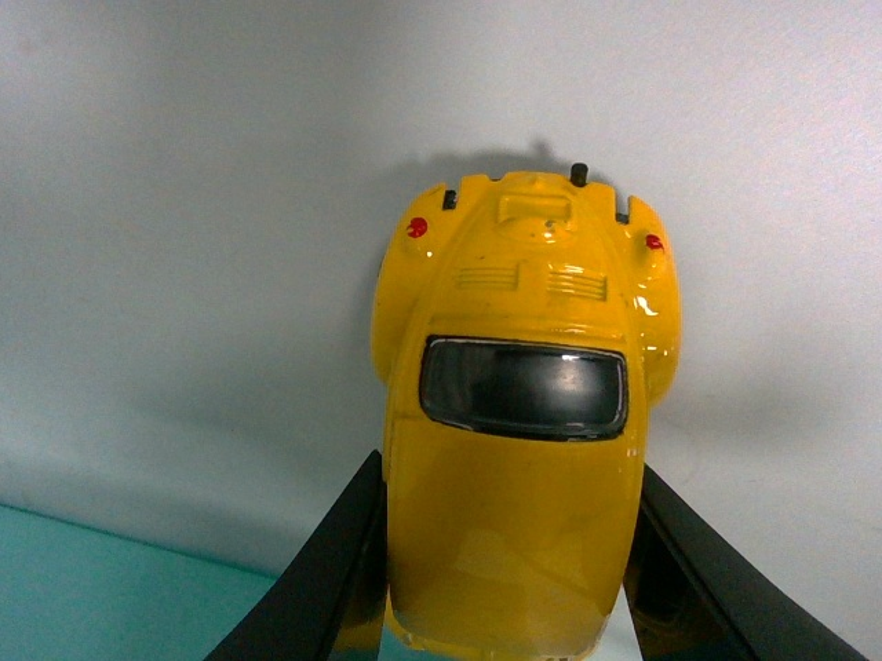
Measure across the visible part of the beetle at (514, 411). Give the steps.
Actual size ~ 3.5 cm
Edge pixels: (386, 411), (648, 411)
Size in pixels = 648 - 386 = 262 px
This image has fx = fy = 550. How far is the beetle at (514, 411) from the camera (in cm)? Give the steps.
Distance from the camera = focal length * actual size / size in pixels = 550 * 3.5 / 262 = 7.3 cm
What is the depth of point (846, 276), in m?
0.092
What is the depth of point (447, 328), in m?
0.072
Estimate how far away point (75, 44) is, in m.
0.097
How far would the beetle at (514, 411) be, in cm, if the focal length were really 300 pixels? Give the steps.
Distance from the camera = focal length * actual size / size in pixels = 300 * 3.5 / 262 = 4.0 cm
